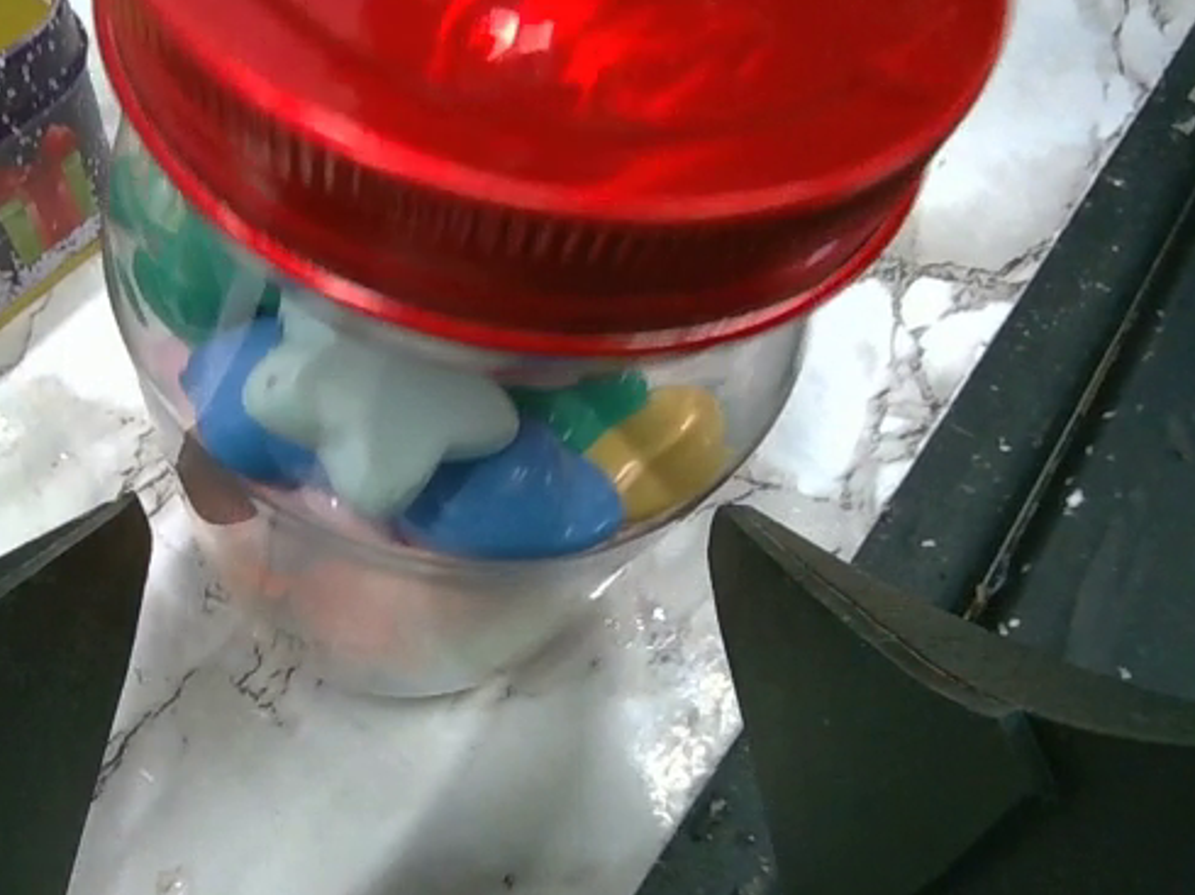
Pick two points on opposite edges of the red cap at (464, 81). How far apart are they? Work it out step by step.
Real span ≈ 5.5 cm
Endpoints: (113, 81), (984, 81)
Span in the image = 984 - 113 = 871 px
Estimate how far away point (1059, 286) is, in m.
0.247
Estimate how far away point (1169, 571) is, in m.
0.199
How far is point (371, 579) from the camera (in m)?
0.104
